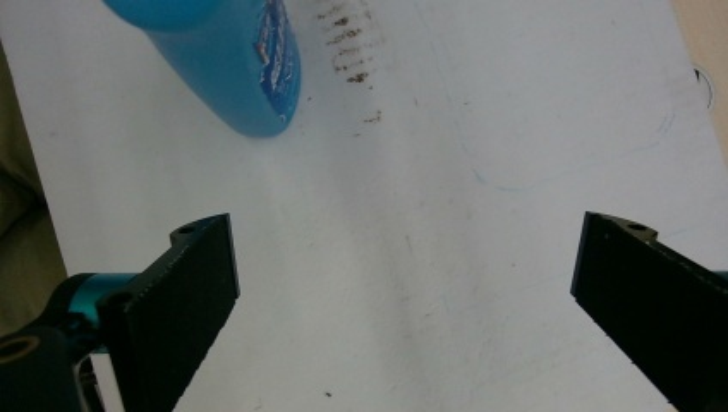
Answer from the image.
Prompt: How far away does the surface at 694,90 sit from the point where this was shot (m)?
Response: 0.299 m.

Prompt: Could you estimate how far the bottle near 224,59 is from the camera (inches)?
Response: 6.0 in.

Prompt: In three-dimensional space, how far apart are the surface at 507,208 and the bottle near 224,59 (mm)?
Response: 221 mm.

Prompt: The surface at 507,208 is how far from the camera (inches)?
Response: 11.1 in.

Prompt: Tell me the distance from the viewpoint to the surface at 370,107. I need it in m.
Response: 0.281 m.

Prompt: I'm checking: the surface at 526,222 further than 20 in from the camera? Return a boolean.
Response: False

